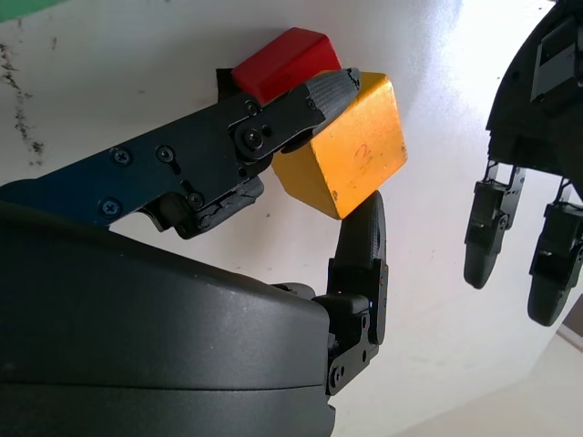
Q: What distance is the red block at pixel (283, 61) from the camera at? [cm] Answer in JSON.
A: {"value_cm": 18.5}
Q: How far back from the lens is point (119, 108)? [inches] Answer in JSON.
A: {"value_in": 8.0}
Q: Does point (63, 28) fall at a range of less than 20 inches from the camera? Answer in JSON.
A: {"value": true}
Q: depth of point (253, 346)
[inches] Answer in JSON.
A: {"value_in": 2.9}
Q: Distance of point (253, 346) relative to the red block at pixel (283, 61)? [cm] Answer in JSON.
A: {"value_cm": 15.6}
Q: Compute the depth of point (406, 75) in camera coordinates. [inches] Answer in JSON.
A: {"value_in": 10.5}
